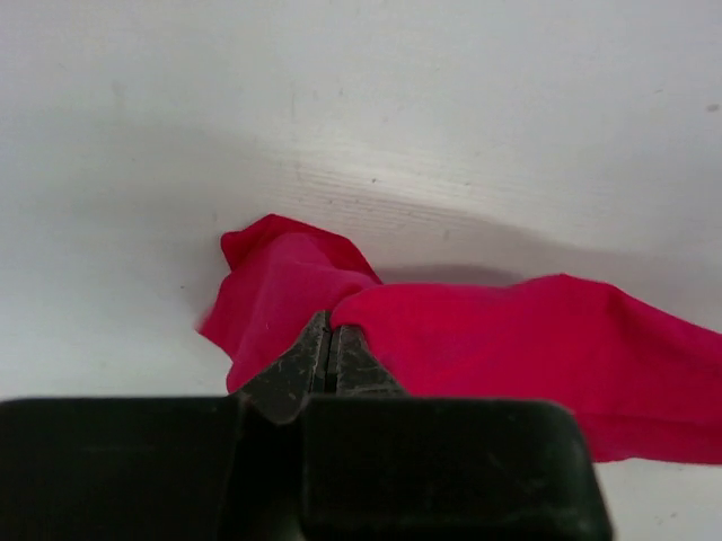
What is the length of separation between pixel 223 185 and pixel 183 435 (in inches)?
11.35

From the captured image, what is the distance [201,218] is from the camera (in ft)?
0.991

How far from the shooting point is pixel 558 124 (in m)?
0.344

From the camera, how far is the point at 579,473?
32mm

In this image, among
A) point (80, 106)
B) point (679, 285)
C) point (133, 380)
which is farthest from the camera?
point (679, 285)

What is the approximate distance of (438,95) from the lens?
32.2 centimetres

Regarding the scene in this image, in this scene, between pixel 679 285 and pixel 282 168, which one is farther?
pixel 679 285

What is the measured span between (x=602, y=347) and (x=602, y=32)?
0.799ft

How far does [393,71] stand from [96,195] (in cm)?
21.9

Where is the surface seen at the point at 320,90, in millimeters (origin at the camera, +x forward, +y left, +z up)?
(306, 22, 127)

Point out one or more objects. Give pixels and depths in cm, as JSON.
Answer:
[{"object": "cloth", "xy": [474, 349], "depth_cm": 28.3}]

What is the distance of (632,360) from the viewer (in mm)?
320

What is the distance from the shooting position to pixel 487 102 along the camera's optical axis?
0.330 meters

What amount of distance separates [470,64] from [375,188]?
0.116 metres

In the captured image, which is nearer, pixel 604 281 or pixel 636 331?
pixel 636 331

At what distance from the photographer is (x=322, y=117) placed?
0.308m

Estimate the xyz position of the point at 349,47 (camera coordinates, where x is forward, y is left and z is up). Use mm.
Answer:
(305, 2, 157)

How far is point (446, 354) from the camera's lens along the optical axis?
10.59 inches
